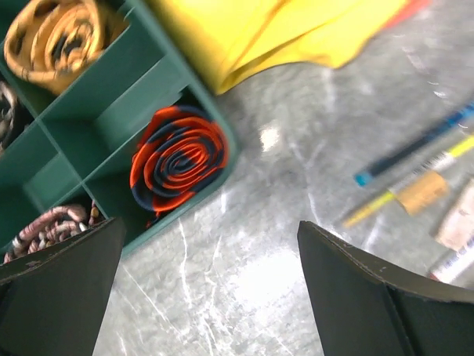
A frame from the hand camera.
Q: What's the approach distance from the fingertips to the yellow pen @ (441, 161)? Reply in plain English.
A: The forward distance from the fingertips along the approach axis to the yellow pen @ (441, 161) is 8.5 centimeters.
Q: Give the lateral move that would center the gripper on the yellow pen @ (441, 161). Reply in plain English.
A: For the fingers to line up with the yellow pen @ (441, 161), the hand should shift 17.2 centimeters to the right.
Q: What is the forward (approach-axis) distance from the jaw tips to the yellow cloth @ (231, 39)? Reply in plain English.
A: Along the tool axis, the yellow cloth @ (231, 39) sits beyond the tool tip by 14.0 centimeters.
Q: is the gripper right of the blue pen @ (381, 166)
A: No
